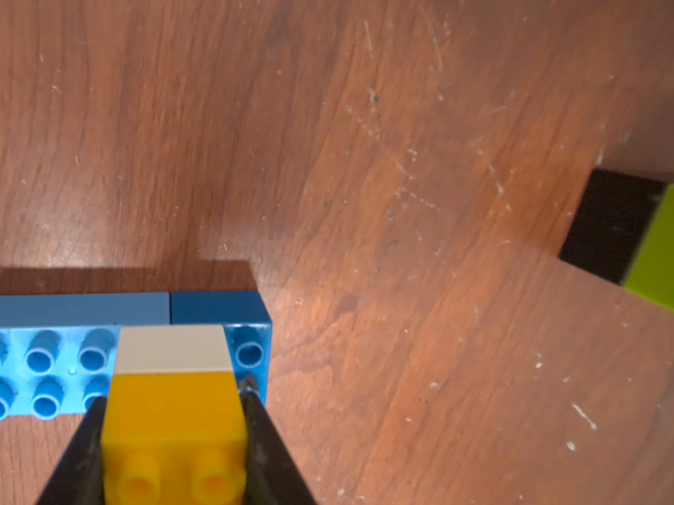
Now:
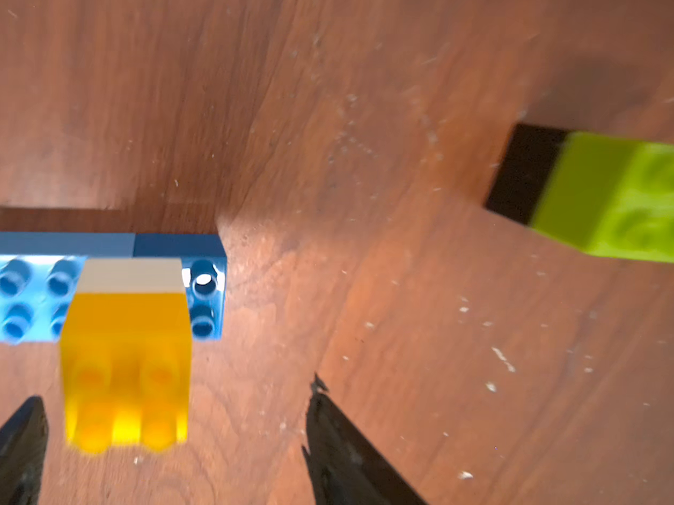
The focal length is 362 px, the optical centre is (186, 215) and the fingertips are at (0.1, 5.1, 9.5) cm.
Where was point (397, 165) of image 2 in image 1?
[463, 219]
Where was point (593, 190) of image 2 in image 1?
out of view
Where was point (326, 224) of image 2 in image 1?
[386, 283]
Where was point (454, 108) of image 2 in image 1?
[524, 156]
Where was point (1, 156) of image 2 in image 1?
[44, 228]
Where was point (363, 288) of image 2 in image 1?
[427, 347]
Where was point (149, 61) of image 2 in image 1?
[196, 127]
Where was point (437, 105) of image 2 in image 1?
[505, 154]
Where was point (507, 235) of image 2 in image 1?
[585, 286]
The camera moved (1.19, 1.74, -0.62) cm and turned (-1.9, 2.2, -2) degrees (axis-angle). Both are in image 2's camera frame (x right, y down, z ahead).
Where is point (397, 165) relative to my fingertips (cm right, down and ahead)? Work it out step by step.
In image 1: (463, 219)
Lens distortion: small, but non-square pixels can throw off triangulation
Estimated depth ~ 13.5 cm
Right of the camera ~ 7.9 cm
Down from the camera ~ -1.7 cm
From the fingertips = (right, down, depth) - fingertips = (7.9, -1.7, 13.5) - (0.1, 5.1, 9.5) = (7.8, -6.8, 4.0) cm
Between the fingers? no
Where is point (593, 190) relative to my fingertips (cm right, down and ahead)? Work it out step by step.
In image 1: out of view, so can't triangulate
Estimated depth ~ 10.7 cm
Right of the camera = (x - centre x) * depth / focal length = (593 - 186) * 10.7 / 362 = 12.0 cm
Down from the camera = (y - centre y) * depth / focal length = (190 - 215) * 10.7 / 362 = -0.7 cm
From the fingertips = (right, down, depth) - fingertips = (12.0, -0.7, 10.7) - (0.1, 5.1, 9.5) = (11.9, -5.8, 1.2) cm
Between the fingers? no
